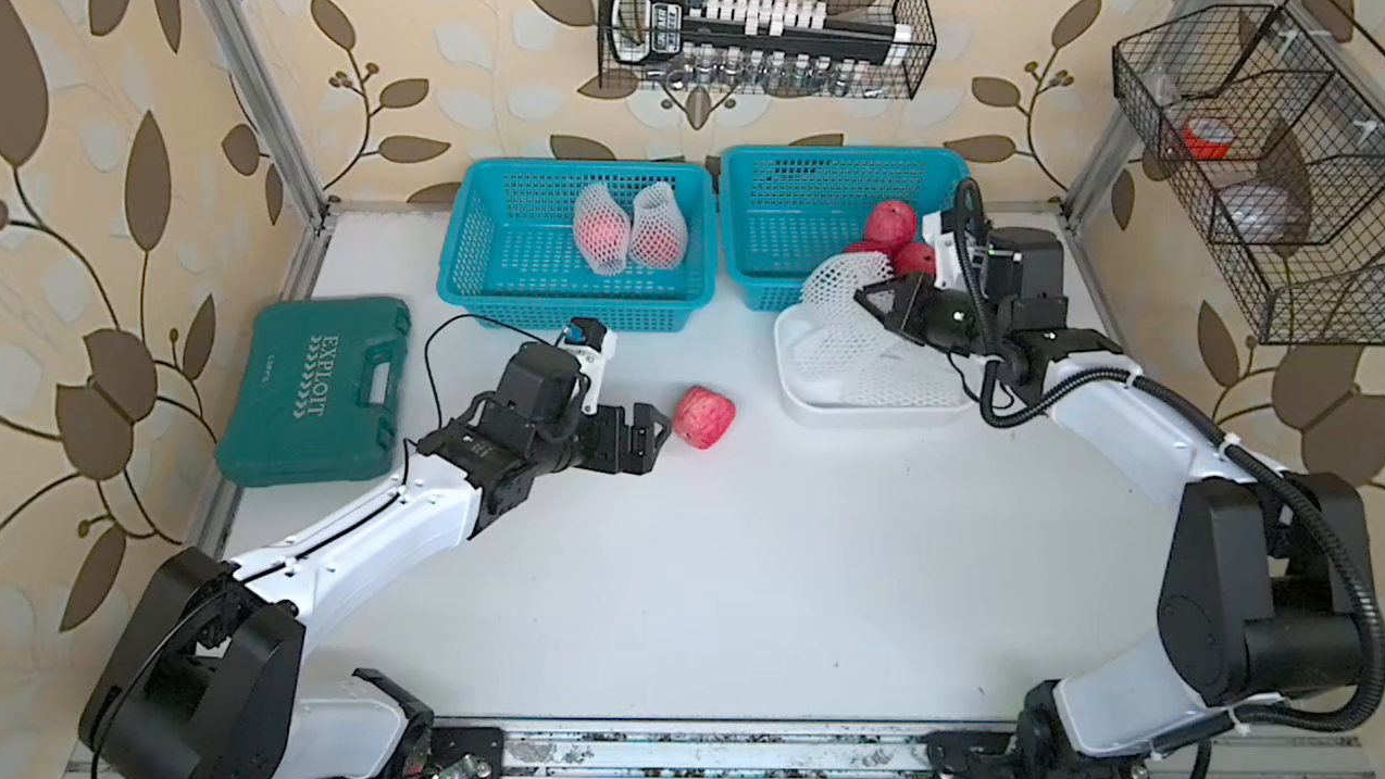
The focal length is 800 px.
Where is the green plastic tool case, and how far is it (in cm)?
(319, 396), 96.5 cm
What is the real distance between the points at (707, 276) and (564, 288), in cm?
22.9
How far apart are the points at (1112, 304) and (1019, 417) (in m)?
0.69
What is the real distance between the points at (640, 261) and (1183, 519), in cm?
75.1
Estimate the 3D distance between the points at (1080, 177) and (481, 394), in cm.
98.9
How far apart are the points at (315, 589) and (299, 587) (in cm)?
0.9
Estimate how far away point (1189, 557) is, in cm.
47.7
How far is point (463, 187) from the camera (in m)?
1.12
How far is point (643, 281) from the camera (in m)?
1.14
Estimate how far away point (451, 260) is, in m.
1.04
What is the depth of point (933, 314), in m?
0.79
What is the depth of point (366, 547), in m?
0.51
